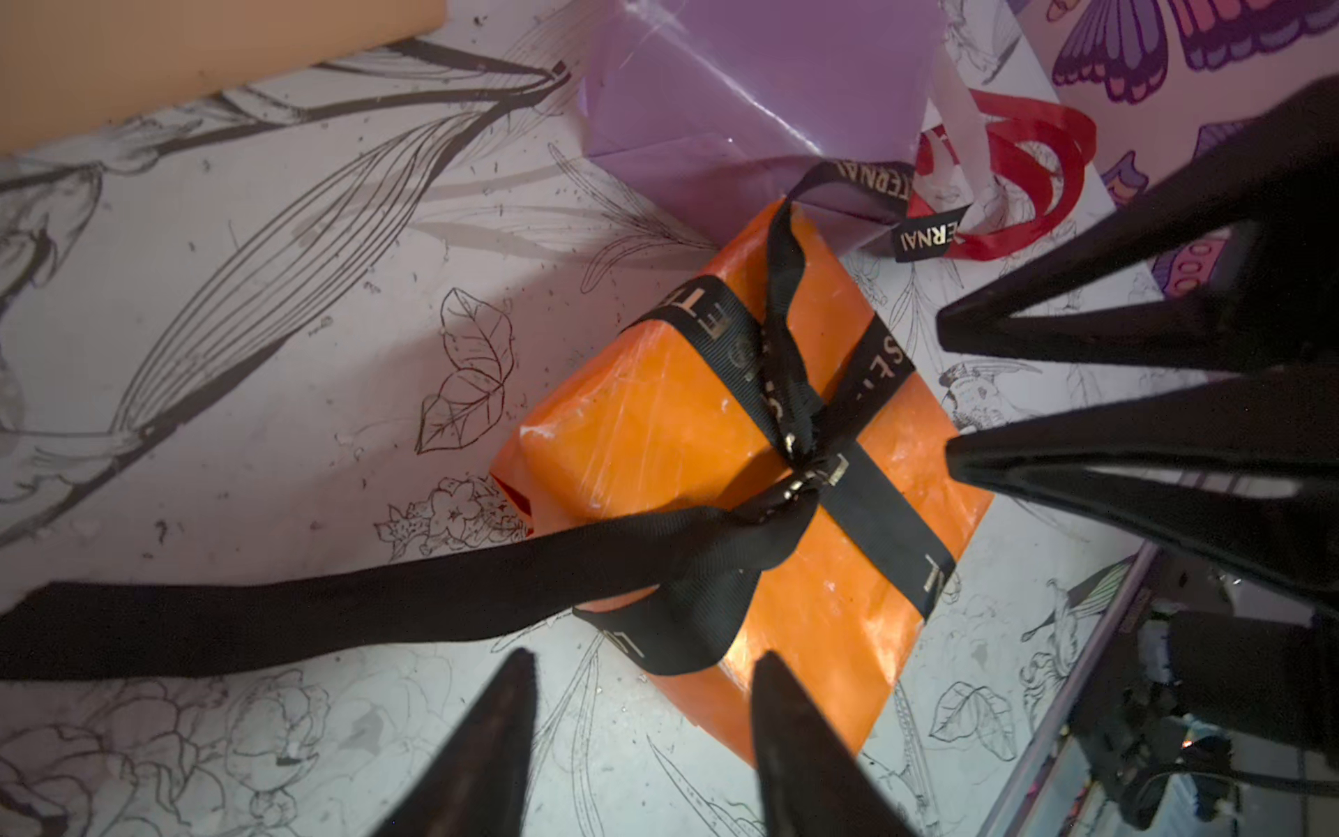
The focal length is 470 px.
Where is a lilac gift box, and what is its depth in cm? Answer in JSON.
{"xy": [727, 91], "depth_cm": 17.6}
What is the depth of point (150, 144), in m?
0.169
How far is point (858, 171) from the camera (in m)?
0.188
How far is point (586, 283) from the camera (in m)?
0.222
